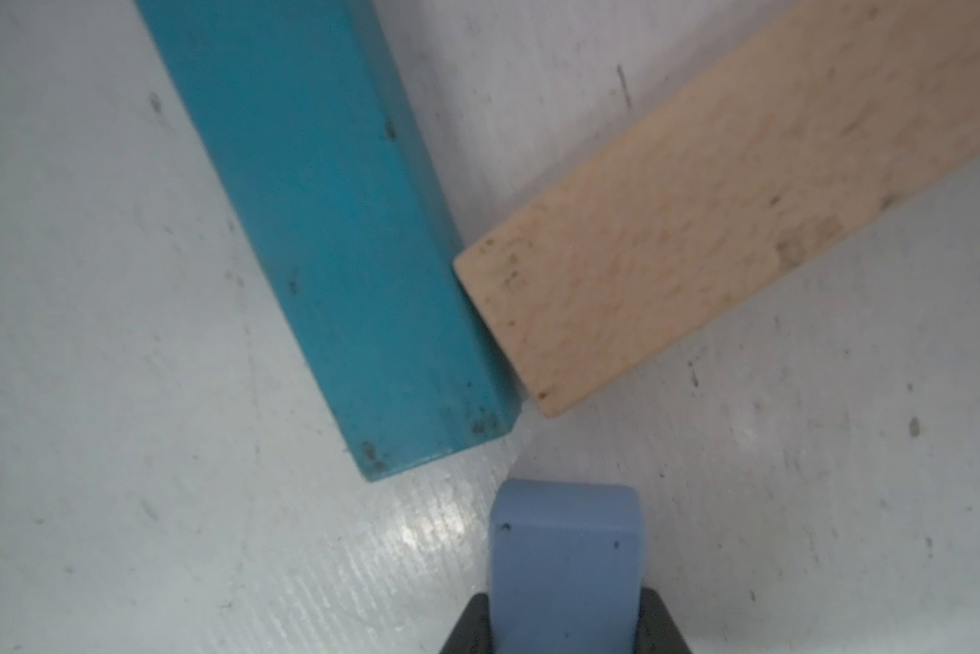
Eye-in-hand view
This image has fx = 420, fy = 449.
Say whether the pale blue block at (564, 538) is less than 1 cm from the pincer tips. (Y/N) N.
